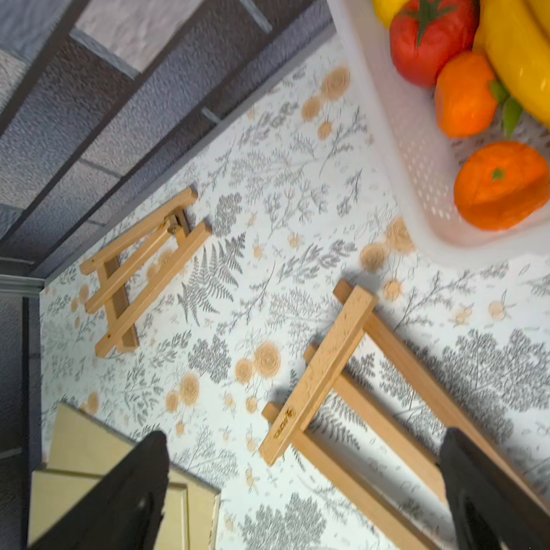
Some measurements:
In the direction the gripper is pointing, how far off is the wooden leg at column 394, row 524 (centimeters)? about 8.9 centimeters
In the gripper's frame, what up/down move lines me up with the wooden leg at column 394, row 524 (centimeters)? 21.6 centimeters down
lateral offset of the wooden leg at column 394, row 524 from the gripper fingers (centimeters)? 7.7 centimeters to the right
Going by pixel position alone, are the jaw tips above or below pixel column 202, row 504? above
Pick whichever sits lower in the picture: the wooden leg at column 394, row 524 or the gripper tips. the wooden leg at column 394, row 524
